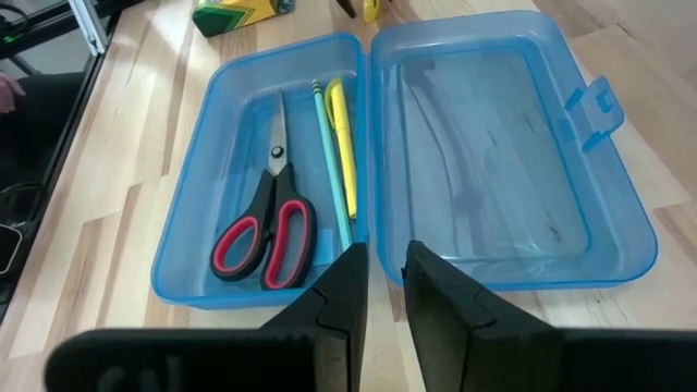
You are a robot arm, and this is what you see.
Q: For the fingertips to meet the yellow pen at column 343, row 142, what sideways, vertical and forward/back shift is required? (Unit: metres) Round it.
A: 0.02 m to the left, 0.00 m up and 0.17 m forward from the fingertips.
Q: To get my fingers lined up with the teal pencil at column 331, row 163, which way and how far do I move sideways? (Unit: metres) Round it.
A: Looks like 0.03 m to the left.
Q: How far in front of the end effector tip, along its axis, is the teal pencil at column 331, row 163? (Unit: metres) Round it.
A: Approximately 0.16 m.
